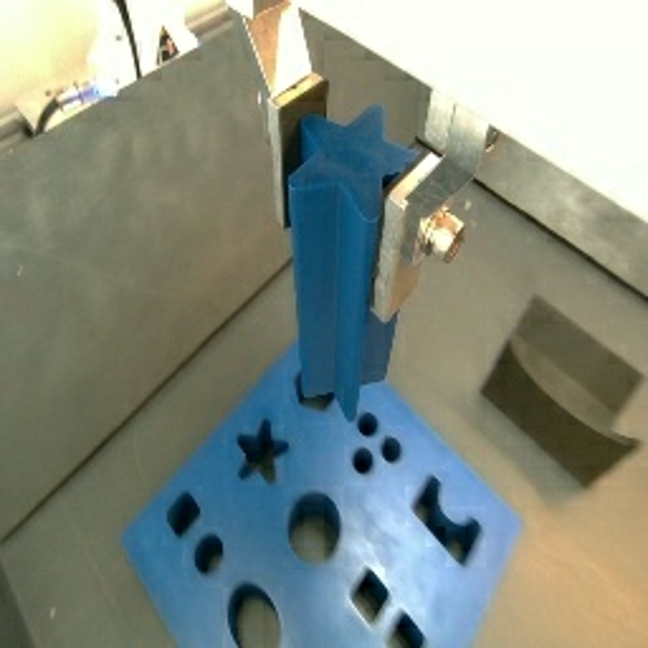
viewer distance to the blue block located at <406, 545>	12 inches.
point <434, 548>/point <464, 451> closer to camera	Point <434, 548>.
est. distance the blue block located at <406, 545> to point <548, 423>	7 inches.
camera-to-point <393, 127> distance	24 inches.
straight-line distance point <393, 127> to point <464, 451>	15 inches.
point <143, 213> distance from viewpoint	16 inches.
